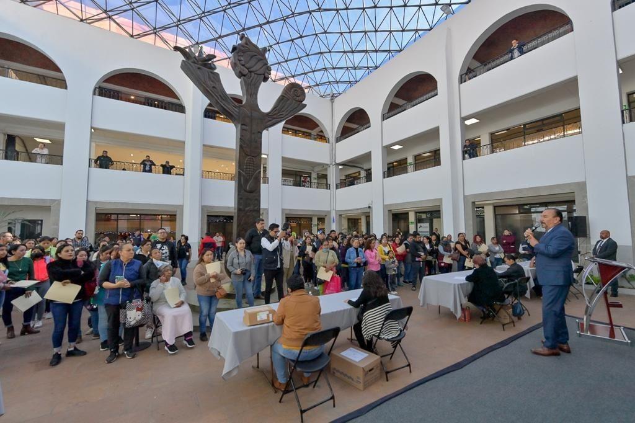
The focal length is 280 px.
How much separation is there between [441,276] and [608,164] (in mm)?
7017

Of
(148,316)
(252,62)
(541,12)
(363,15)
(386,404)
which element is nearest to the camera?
(386,404)

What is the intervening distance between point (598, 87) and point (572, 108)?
7.74 ft

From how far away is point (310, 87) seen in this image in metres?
22.9

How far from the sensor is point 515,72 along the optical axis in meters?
10.7

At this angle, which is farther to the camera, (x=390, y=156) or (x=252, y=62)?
(x=390, y=156)

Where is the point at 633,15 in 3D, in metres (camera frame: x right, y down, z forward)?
(9.07, -5.63, 8.04)

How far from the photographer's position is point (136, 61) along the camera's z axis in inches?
560

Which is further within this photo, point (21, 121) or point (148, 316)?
point (21, 121)

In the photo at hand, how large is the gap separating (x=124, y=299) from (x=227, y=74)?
1601 centimetres

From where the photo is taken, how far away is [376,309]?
362 centimetres

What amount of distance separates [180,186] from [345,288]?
11.3 m

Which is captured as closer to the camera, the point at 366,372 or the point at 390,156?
the point at 366,372

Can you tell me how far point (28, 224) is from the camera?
1283 cm

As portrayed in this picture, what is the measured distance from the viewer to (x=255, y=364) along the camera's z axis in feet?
12.4

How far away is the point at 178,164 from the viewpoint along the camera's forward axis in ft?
60.4

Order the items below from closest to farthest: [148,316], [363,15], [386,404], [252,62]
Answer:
[386,404] < [148,316] < [252,62] < [363,15]

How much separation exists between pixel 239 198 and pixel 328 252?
2.54 metres

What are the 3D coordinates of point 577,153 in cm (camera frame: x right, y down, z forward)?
(850, -189, 916)

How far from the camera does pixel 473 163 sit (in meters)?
12.1

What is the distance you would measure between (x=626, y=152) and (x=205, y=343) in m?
12.0

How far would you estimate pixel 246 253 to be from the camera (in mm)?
5426

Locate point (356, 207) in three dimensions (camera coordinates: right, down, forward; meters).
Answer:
(2.57, -0.26, 18.31)
